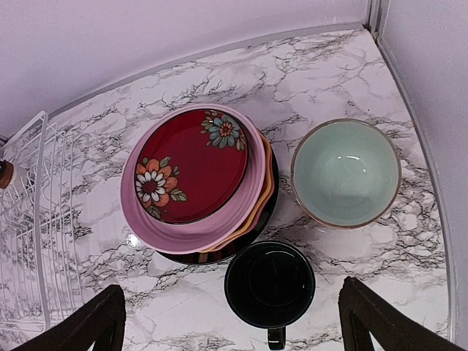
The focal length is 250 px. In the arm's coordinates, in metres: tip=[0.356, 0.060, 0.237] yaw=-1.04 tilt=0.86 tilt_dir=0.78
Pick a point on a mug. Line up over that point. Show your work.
Mug: at (268, 283)
Where the gripper would land: (279, 274)
Offset right in the picture ~ -0.013 m
Offset up in the picture ~ -0.010 m
Picture right, in the arm's axes = (cos(yaw), sin(yaw)) = (cos(-1.04), sin(-1.04)) = (0.506, -0.862)
Picture up, in the arm's axes = (-sin(yaw), cos(yaw)) = (0.862, 0.506)
Move = offset right * picture right + offset up * picture up = -0.013 * (0.506, -0.862) + (-0.010) * (0.862, 0.506) = (-0.015, 0.006) m
Target = tip + move = (0.356, 0.060) + (-0.015, 0.006) = (0.341, 0.066) m
Length of the move = sqrt((-0.015)**2 + 0.006**2) = 0.016 m
Lined up to begin with (within 0.02 m)? 0.016 < 0.02, so yes
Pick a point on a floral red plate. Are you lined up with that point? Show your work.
Floral red plate: at (191, 165)
Where the gripper would land: (279, 274)
Offset right in the picture ~ -0.097 m
Offset up in the picture ~ 0.137 m
Picture right, in the arm's axes = (cos(yaw), sin(yaw)) = (cos(-1.04), sin(-1.04)) = (0.506, -0.862)
Picture up, in the arm's axes = (-sin(yaw), cos(yaw)) = (0.862, 0.506)
Move = offset right * picture right + offset up * picture up = -0.097 * (0.506, -0.862) + 0.137 * (0.862, 0.506) = (0.069, 0.153) m
Target = tip + move = (0.356, 0.060) + (0.069, 0.153) = (0.425, 0.213) m
Length of the move = sqrt(0.069**2 + 0.153**2) = 0.168 m
Lined up (within 0.02 m)? 0.168 >= 0.02, so no
